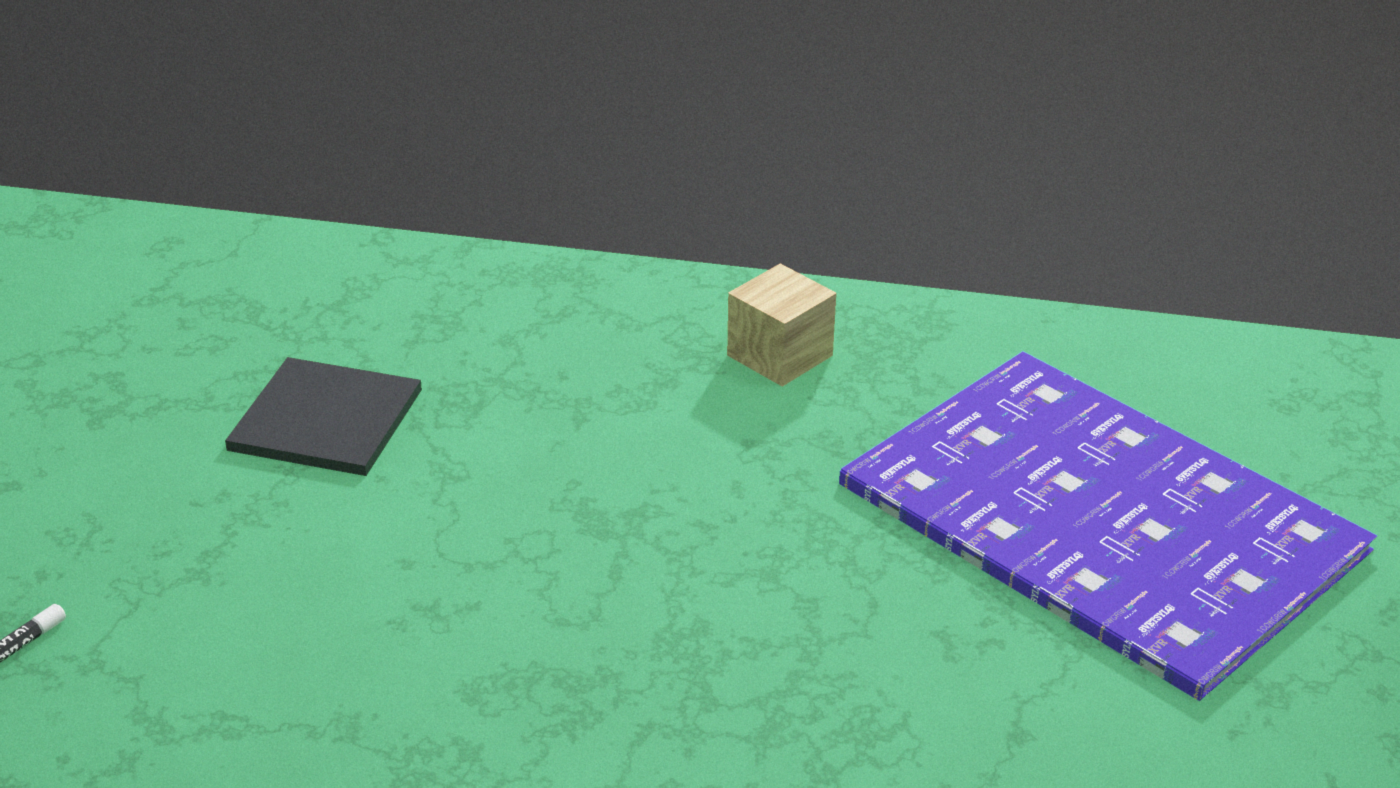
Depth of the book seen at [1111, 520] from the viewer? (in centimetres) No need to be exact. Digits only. 101
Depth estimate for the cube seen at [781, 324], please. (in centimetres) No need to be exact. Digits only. 109
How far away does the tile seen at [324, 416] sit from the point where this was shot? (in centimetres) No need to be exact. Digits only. 107
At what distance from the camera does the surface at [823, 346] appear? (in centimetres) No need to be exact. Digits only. 112
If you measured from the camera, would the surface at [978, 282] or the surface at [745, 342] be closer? surface at [745, 342]
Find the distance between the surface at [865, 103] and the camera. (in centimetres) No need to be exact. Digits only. 271
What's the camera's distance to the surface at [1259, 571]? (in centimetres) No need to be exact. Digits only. 98
